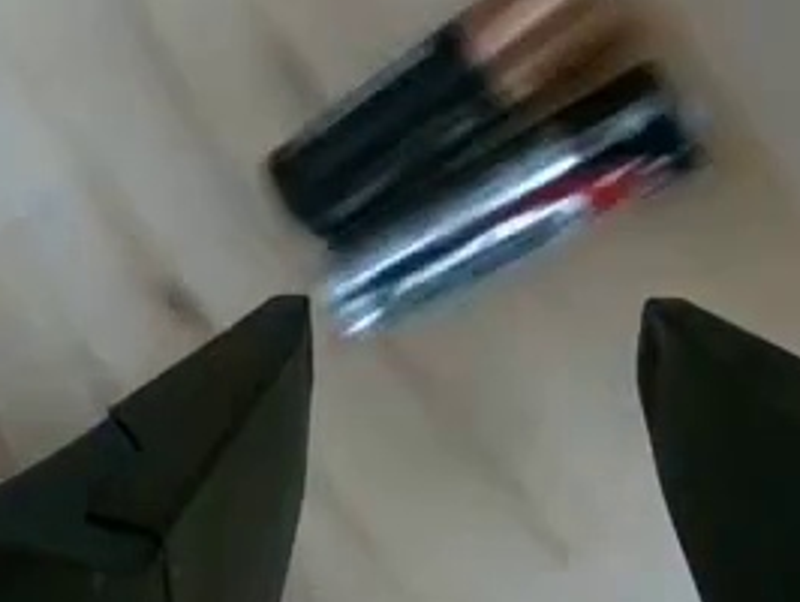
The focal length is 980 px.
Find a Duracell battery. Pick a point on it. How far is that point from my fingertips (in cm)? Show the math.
Where the fingertips would meet: pixel (475, 330), depth ~ 11.0 cm
Duracell battery: pixel (458, 88), depth ~ 11.4 cm
Forward = object depth - fingertip depth = 11.4 - 11.0 = 0.4 cm
Right of the fingertips ~ -0.2 cm
Down from the fingertips ~ -2.7 cm
Straight-line distance = sqrt(forward**2 + right**2 + down**2) = sqrt(0.4**2 + (-0.2)**2 + (-2.7)**2) = 2.7 cm
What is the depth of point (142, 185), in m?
0.141
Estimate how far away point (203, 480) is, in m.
0.064
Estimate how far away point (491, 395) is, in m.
0.130
